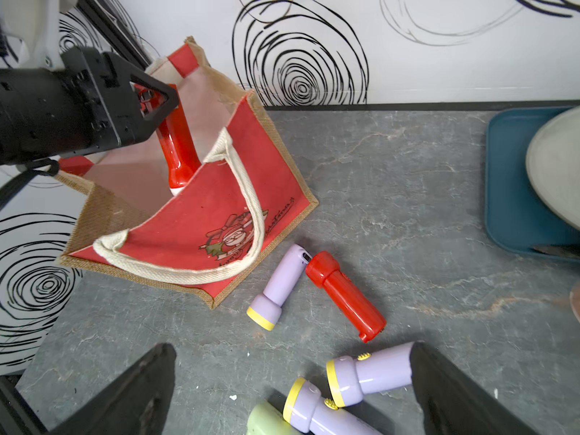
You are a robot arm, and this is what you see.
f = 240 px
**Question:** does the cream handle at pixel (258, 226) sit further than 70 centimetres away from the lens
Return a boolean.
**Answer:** false

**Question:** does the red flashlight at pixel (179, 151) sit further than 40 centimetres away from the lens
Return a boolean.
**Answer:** false

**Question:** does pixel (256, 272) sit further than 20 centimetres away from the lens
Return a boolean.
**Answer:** true

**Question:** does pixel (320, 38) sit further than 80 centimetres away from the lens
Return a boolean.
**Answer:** false

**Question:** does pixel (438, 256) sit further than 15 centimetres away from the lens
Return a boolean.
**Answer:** true

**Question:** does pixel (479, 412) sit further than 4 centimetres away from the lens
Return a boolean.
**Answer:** true

